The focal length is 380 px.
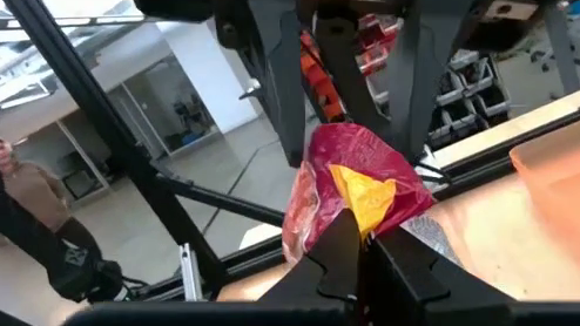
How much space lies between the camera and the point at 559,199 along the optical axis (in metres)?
0.45

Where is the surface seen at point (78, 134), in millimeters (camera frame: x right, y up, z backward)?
(-2809, 385, -5269)

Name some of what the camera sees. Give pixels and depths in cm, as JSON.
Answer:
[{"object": "packet", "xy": [343, 181], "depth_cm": 10.1}]

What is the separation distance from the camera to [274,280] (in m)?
0.64

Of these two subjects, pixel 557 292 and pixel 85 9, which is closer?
pixel 557 292

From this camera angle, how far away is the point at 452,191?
0.58 m

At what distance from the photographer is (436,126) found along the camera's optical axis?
213.1 centimetres

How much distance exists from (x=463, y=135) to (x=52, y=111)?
4.93 m

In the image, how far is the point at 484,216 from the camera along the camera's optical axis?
0.50m

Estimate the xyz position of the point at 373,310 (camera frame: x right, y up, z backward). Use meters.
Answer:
(0.020, -0.035, -0.088)

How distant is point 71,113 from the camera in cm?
506.0

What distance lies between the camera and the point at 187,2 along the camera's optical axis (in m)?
0.18

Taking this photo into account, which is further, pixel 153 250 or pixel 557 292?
pixel 153 250

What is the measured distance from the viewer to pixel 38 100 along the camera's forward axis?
4.93 metres

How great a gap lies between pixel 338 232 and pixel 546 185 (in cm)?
51.9

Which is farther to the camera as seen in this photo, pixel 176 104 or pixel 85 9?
pixel 176 104

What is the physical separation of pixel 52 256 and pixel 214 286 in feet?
1.05
